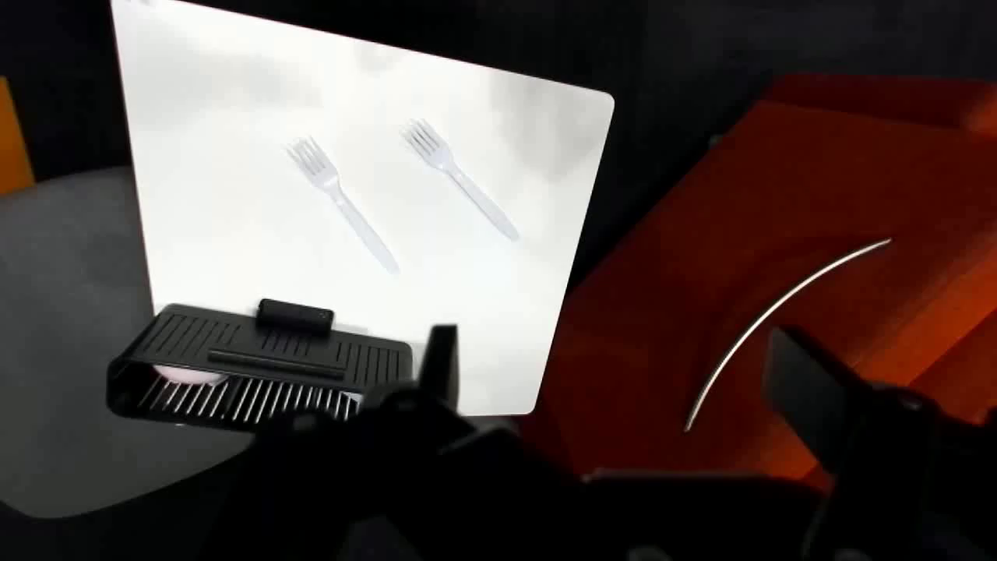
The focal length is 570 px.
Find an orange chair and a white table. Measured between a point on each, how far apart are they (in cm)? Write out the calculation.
Orange chair: pixel (780, 194), depth ≈ 91.6 cm
White table: pixel (234, 156), depth ≈ 54.2 cm
Gap in the image plane ≈ 69.9 cm
Depth gap = 91.6 - 54.2 = 37.4 cm
Distance = √(gap in the image plane² + depth gap²) = √(69.9² + 37.4²) = 79.3 cm
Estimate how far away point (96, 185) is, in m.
0.782
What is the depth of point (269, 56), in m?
0.516
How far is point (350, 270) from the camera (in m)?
0.605
